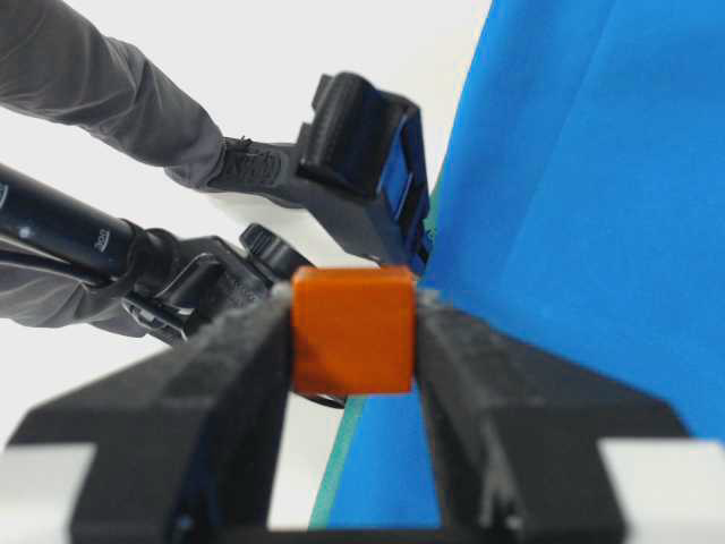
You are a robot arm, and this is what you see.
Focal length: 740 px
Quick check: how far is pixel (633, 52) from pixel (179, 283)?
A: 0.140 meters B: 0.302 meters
B: 0.302 meters
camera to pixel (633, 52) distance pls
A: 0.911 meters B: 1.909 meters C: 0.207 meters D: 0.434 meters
D: 0.434 meters
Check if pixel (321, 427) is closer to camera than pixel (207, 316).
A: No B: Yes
A: No
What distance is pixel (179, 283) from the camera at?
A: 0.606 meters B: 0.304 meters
B: 0.304 meters
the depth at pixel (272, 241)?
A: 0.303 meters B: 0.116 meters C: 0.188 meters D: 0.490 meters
A: 0.303 meters
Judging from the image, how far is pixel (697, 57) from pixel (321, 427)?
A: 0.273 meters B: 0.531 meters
B: 0.531 meters
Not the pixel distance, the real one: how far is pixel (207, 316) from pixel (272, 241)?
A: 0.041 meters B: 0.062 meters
A: 0.041 meters
